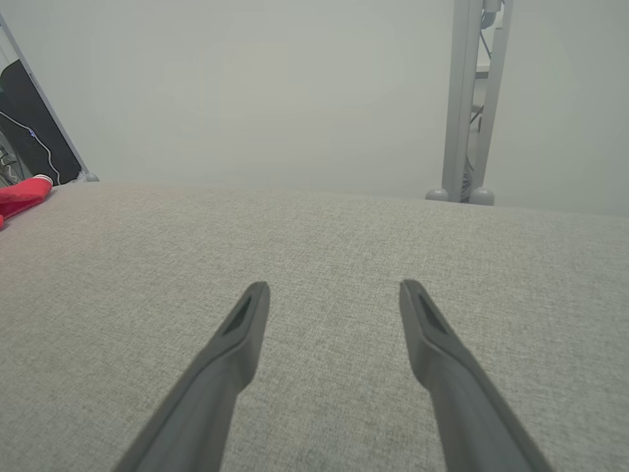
Input: Compare point (590, 252) with point (496, 318): which one is closer to the camera?
Output: point (496, 318)
Input: What depth would a depth sensor at the camera report for point (64, 309), in inches?
Output: 8.7 inches
Input: Work out how far point (343, 311) is from the camera's viewpoint. [inches]
Output: 7.0 inches
Input: distance camera point (323, 50)
[inches]
Output: 21.0 inches
Input: Out of point (527, 82) and point (157, 362), which one is the farther away?
Output: point (527, 82)
